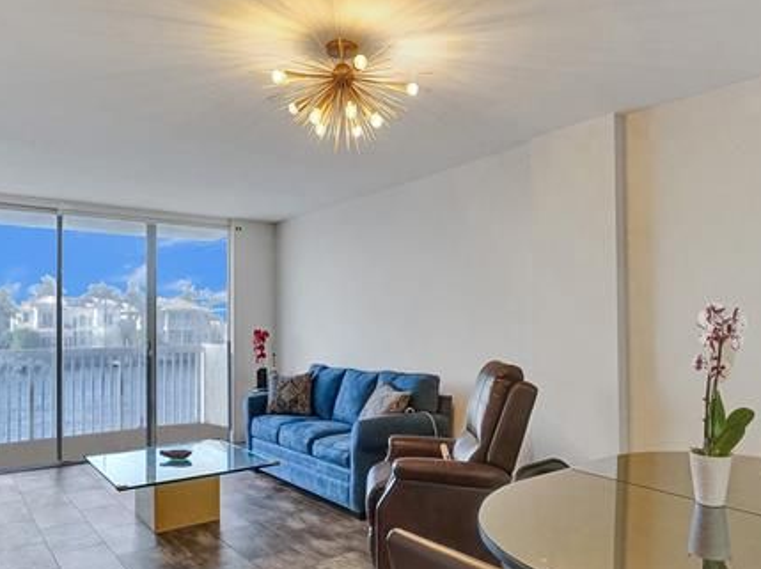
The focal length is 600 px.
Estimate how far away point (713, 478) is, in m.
1.79
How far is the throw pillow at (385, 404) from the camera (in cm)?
443.0
